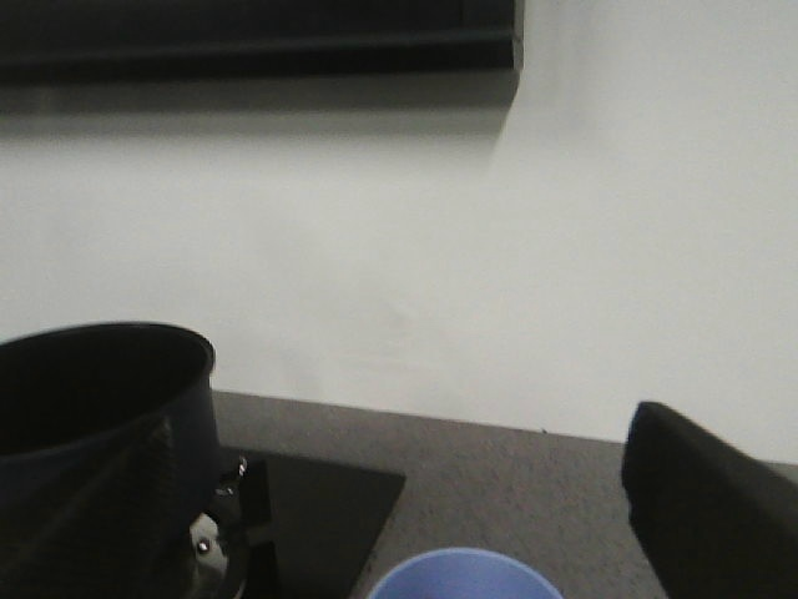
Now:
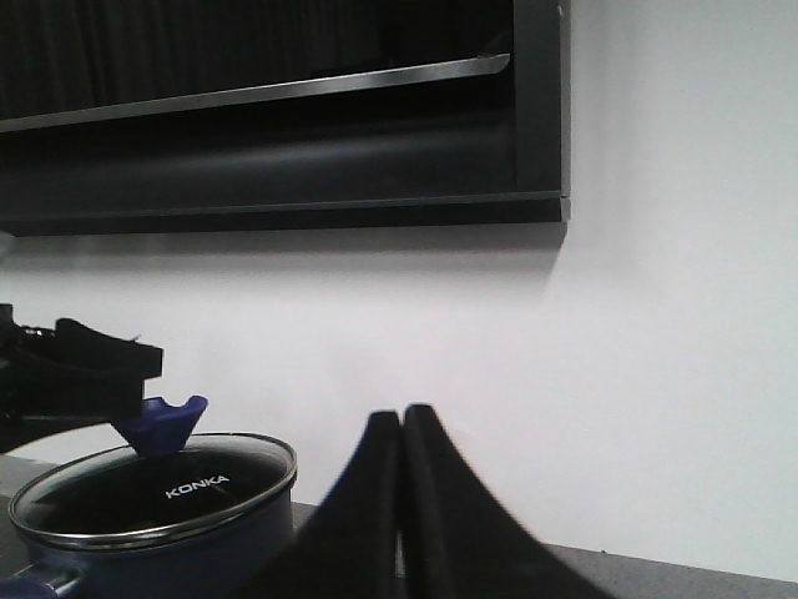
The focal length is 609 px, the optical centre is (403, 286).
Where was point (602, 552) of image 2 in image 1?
[543, 431]
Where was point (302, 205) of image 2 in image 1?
[204, 50]
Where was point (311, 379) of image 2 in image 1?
[233, 262]
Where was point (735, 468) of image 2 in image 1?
[683, 345]
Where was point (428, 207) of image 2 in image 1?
[356, 53]
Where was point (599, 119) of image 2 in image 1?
out of view
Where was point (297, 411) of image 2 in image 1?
[220, 296]
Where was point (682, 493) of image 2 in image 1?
[627, 371]
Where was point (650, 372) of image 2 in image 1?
[602, 246]
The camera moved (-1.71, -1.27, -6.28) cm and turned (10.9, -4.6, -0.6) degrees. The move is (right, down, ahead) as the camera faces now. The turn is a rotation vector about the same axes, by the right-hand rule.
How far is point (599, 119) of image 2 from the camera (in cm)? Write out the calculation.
Match in image 1: out of view, so can't triangulate
Estimated depth ~ 52.1 cm
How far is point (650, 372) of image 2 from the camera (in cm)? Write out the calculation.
Match in image 1: (602, 246)
Lens distortion: small
Corrected for the turn = (602, 246) rotated by (-10.9, 4.6, 0.6) degrees = (659, 365)
Shift in x = 659 - 650 = 9 px, too small to triangulate
Estimated depth ~ 53.3 cm
